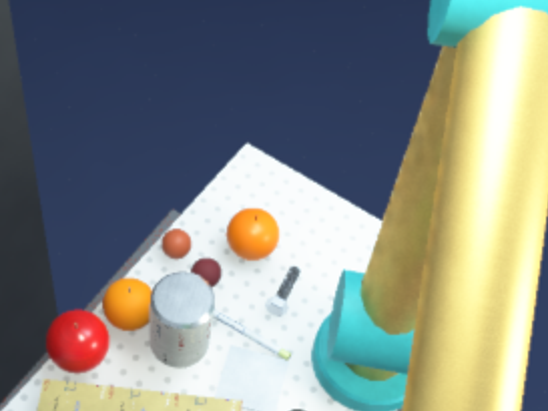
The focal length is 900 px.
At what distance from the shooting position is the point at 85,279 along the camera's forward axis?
200.7 centimetres

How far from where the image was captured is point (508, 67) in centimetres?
66.5

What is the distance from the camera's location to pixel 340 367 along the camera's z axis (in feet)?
3.511

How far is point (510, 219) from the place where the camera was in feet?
2.124

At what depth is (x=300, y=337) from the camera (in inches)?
44.31

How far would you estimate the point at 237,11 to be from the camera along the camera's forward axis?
2.571m

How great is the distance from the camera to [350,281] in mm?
1001
